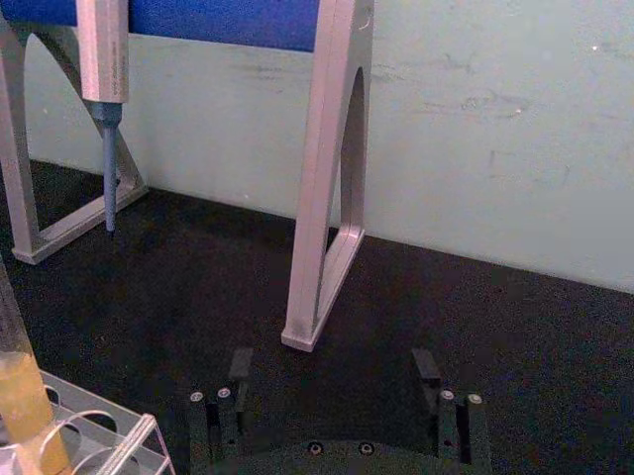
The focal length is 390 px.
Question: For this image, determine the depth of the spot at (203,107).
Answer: 423 mm

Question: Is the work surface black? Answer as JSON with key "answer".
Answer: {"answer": "yes"}

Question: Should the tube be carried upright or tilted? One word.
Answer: Upright

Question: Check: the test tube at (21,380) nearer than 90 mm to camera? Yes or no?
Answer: No

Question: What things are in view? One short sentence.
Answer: There is a pipette hanging on a stand, a tube of yellowish liquid in a rack, and black gripper fingers.

